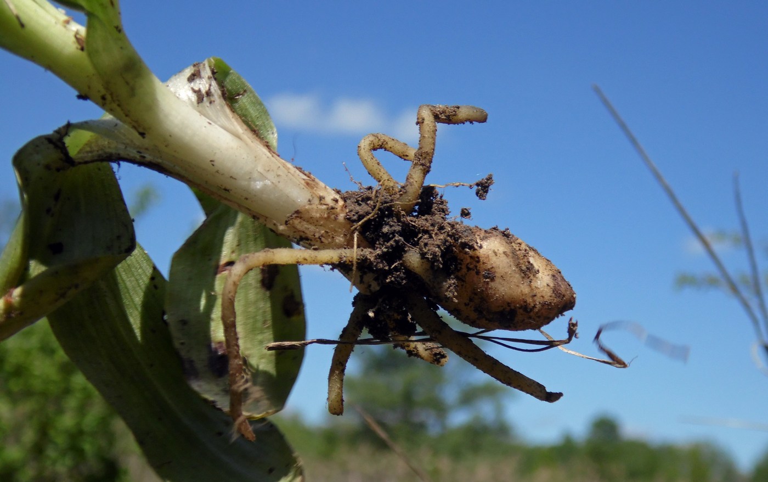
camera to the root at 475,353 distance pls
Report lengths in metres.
That's 0.173 metres.
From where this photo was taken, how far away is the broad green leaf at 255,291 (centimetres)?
Estimated at 18.9 centimetres.
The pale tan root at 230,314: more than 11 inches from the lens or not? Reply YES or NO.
NO.
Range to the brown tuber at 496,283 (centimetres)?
Around 17.1 centimetres.
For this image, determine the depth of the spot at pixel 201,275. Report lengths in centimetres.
18.5 centimetres, roughly.
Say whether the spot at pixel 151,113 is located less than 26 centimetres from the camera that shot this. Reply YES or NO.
YES.
